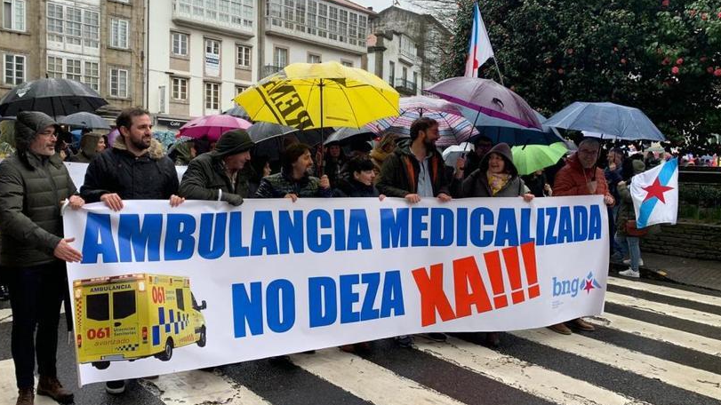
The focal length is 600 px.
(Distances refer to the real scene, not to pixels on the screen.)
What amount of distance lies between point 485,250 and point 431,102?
109 inches

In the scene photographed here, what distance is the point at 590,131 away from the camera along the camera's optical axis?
6.62 m

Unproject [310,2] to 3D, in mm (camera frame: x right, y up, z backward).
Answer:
(-3828, 15423, -46121)

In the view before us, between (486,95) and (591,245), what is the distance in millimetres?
2016

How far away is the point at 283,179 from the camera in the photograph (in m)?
4.96

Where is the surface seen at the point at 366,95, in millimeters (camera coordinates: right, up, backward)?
(60, 1027, -5749)

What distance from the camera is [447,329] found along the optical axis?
5.34 meters

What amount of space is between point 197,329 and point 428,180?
254 cm

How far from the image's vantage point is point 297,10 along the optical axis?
45.2 meters

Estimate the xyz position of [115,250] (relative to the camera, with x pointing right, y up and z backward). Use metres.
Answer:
(-1.63, -0.32, -4.00)

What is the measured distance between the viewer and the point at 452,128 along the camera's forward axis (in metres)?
8.73

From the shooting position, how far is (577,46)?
487 inches

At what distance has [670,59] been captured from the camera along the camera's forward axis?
1121 centimetres

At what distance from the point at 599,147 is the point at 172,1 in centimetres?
3757

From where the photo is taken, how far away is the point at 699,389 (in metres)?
4.54

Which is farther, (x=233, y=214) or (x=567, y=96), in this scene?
(x=567, y=96)

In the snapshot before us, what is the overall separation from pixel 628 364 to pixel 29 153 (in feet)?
15.7

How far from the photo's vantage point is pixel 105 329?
3.89 m

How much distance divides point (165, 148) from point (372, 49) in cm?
3955

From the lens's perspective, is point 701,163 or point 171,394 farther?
point 701,163

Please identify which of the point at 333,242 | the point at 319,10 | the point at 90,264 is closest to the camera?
the point at 90,264

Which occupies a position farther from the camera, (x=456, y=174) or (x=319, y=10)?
(x=319, y=10)

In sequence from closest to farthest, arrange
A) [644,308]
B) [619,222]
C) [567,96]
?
[644,308], [619,222], [567,96]
